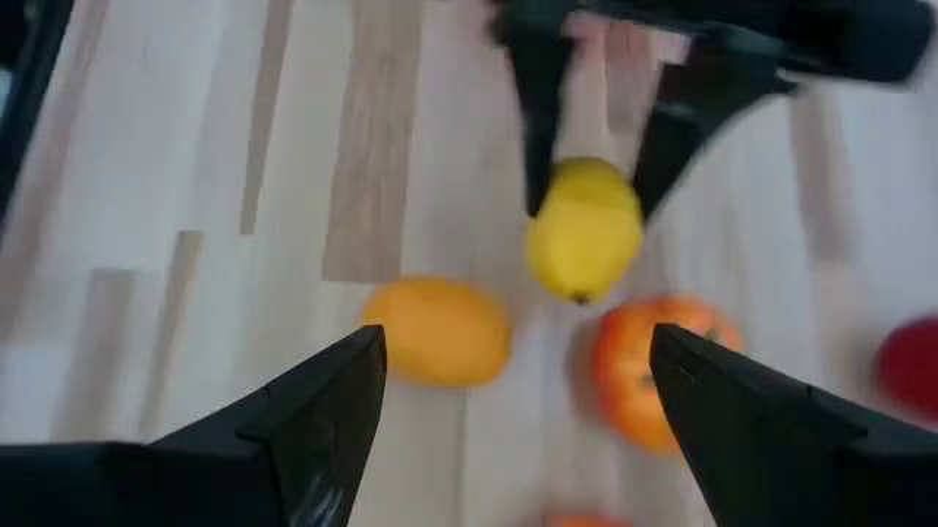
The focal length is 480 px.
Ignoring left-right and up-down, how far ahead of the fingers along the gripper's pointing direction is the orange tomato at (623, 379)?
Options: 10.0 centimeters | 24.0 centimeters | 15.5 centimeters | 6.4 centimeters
10.0 centimeters
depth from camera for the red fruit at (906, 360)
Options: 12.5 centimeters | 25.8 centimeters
25.8 centimeters
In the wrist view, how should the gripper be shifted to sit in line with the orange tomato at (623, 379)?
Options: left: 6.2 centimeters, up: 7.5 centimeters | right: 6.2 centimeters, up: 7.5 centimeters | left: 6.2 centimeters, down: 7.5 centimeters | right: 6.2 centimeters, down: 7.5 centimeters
right: 6.2 centimeters, down: 7.5 centimeters
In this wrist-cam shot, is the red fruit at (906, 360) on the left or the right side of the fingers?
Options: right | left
right
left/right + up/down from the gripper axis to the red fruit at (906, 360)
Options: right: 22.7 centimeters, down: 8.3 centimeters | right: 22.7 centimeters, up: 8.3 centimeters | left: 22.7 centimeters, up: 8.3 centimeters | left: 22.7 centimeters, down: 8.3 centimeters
right: 22.7 centimeters, down: 8.3 centimeters
